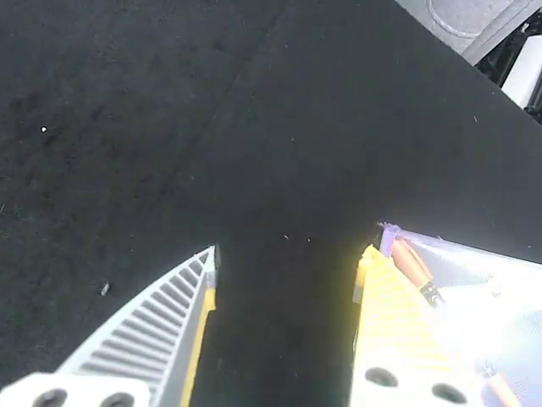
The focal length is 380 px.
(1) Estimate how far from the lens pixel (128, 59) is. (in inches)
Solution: 10.6
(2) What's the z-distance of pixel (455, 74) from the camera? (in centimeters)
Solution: 31.8
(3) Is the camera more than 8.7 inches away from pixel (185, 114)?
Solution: yes
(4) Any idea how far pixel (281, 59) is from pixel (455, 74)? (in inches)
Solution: 5.8
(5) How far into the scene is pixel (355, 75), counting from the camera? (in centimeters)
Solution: 30.1
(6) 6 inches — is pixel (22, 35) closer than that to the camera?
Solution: no
